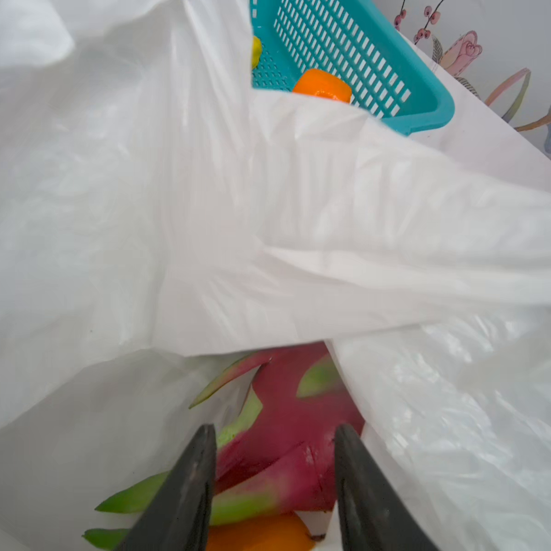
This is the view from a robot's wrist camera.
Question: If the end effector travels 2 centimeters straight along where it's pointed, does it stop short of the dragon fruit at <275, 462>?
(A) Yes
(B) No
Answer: A

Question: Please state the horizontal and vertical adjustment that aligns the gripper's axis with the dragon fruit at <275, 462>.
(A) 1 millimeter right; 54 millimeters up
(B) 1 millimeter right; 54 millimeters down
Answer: B

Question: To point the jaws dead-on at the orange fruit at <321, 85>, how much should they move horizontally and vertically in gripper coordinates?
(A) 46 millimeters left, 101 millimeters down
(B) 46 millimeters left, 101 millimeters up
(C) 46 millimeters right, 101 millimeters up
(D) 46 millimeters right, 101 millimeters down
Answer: C

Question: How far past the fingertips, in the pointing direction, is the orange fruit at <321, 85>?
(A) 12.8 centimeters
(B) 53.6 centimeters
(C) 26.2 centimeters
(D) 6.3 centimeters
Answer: C

